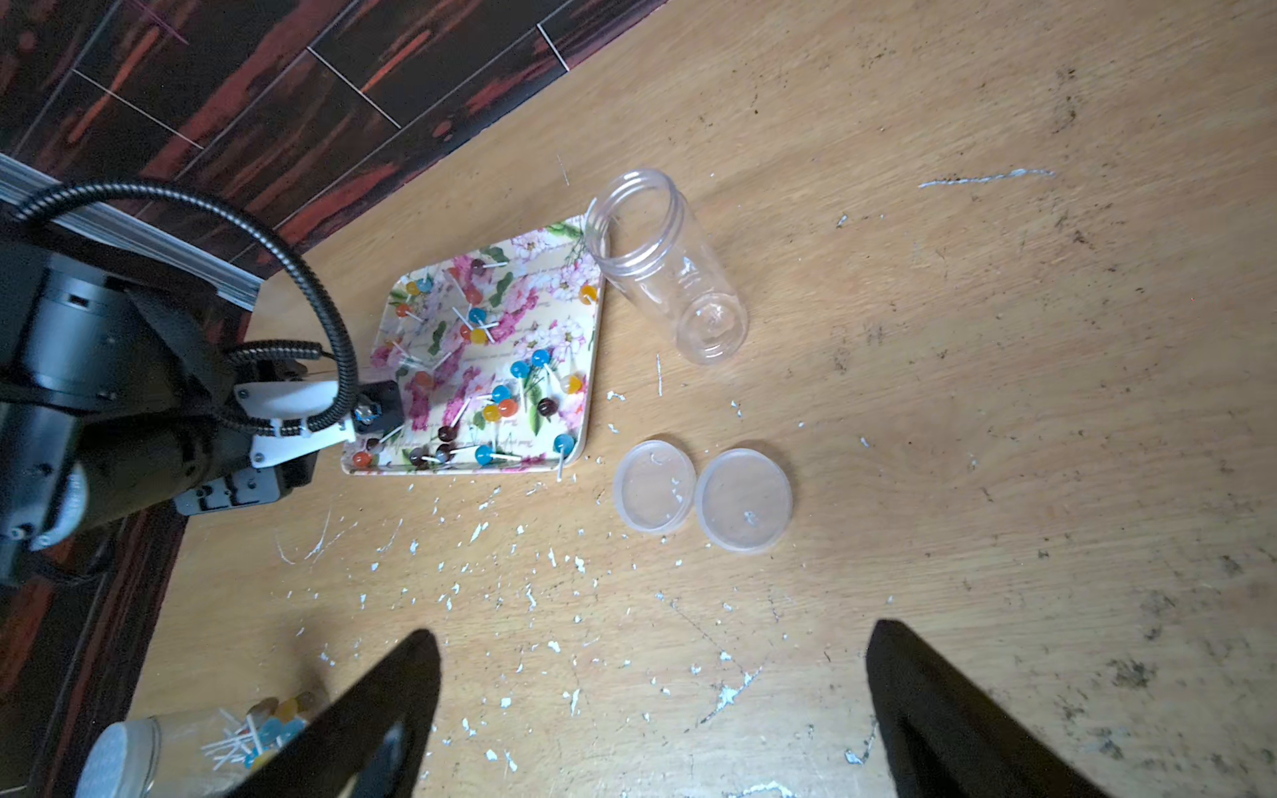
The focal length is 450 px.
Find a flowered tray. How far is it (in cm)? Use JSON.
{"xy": [499, 308], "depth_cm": 42.2}
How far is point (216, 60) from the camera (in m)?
0.50
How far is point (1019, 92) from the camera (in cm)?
26.4
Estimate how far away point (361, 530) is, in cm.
42.1
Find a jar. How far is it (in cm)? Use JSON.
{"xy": [640, 203], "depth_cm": 22.4}
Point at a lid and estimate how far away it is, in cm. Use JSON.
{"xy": [742, 489], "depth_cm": 26.5}
